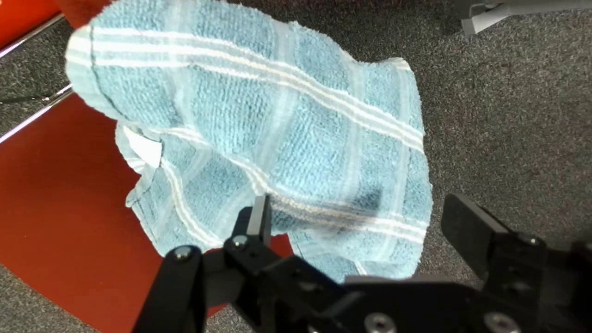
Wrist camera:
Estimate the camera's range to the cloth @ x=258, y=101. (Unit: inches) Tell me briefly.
Close to 5.5 inches.
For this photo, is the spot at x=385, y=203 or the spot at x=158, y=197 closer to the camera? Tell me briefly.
The spot at x=385, y=203.
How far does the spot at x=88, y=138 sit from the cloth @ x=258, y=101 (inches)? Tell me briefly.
approx 16.6 inches
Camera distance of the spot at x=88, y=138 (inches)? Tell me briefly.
18.0 inches or so.
